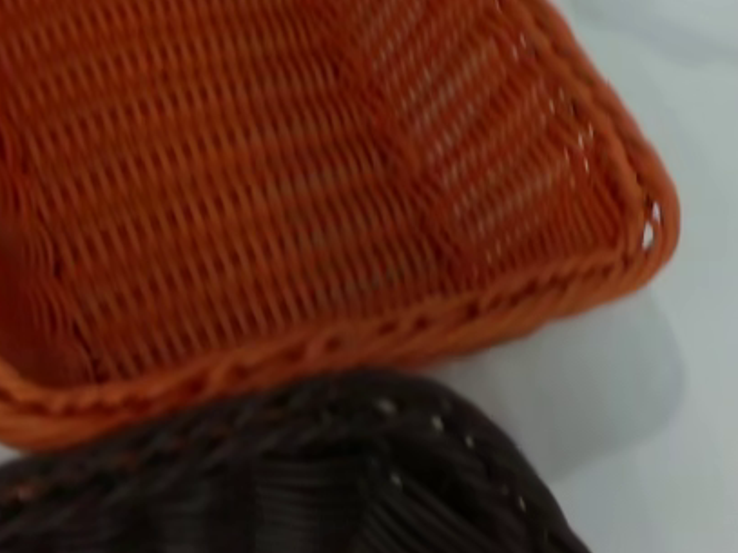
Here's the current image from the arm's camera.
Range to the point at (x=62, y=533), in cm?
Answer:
24.0 cm
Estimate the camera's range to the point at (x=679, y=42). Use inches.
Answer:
17.2 in
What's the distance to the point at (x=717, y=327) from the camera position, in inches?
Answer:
14.5 in
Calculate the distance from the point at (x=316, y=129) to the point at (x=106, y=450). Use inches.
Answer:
7.1 in
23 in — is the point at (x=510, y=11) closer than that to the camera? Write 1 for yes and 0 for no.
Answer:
1
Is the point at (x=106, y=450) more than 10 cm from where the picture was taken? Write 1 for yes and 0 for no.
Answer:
1
